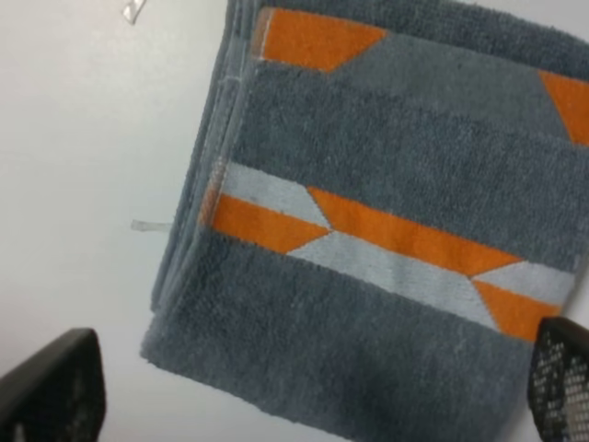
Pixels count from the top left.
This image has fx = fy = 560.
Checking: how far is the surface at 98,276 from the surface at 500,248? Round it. about 19 cm
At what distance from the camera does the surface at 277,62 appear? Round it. about 23 cm
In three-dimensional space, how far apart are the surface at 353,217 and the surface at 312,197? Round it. about 2 cm
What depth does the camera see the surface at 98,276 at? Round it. about 28 cm
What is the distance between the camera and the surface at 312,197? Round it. about 24 cm
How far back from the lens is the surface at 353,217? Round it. about 24 cm
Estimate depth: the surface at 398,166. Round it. about 23 cm
